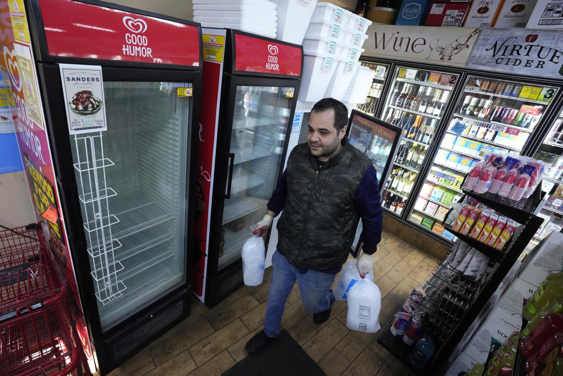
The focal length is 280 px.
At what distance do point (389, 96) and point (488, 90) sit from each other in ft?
3.97

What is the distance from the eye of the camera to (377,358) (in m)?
2.32

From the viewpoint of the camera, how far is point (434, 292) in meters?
2.29

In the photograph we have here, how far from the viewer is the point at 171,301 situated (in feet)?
6.86

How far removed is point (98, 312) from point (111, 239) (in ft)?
1.53

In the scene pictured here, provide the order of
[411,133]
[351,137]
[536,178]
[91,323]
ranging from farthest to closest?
[411,133], [351,137], [536,178], [91,323]

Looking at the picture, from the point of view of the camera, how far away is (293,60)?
1973 millimetres

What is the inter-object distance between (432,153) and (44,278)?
411cm

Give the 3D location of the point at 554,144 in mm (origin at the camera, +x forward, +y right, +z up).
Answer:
(3119, 3063, 486)

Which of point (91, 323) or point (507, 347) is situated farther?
point (91, 323)

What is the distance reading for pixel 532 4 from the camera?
9.48 ft

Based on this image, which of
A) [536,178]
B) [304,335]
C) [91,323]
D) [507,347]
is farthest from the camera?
[304,335]

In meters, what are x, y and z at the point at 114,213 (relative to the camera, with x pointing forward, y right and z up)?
(2.08, -1.25, -0.19)

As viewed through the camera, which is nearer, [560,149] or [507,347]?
[507,347]

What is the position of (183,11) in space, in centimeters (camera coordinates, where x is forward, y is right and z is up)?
(206, -72, 131)

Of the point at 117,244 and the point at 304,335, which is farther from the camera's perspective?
the point at 304,335

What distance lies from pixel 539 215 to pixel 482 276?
91.6 inches

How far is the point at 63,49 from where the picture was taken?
3.35 ft

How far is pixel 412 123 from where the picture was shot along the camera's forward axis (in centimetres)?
428

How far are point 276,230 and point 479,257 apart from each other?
169cm

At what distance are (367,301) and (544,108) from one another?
11.0 ft

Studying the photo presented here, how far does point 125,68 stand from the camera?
1206 millimetres

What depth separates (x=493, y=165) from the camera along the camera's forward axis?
2.03m
